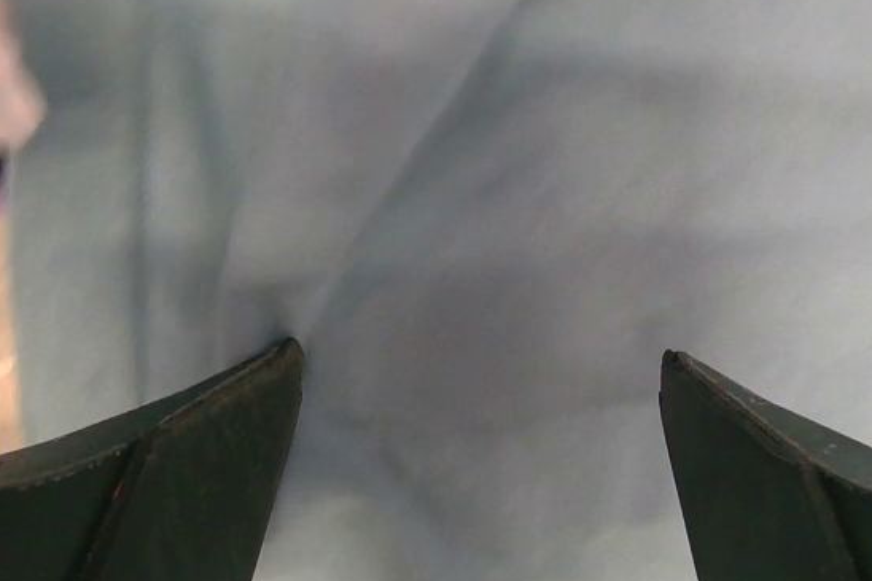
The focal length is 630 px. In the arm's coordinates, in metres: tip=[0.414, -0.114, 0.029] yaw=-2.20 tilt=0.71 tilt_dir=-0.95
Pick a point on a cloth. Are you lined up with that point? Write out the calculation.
Cloth: pixel (500, 152)
Going straight down, the gripper lands at: (466, 342)
Error right in the picture ≈ 0.008 m
Error up in the picture ≈ 0.049 m
Picture right, in the arm's axes = (cos(yaw), sin(yaw)) = (cos(-2.20), sin(-2.20)) = (-0.589, -0.808)
Picture up, in the arm's axes = (-sin(yaw), cos(yaw)) = (0.808, -0.589)
Move = error right × picture right + error up × picture up = 0.008 × (-0.589, -0.808) + 0.049 × (0.808, -0.589) = (0.035, -0.035) m
Target = tip + move = (0.414, -0.114) + (0.035, -0.035) = (0.449, -0.149) m
Length of the move = √(0.035² + (-0.035)²) = 0.049 m
Lined up (within 0.02 m)? 0.049 ≥ 0.02, so no
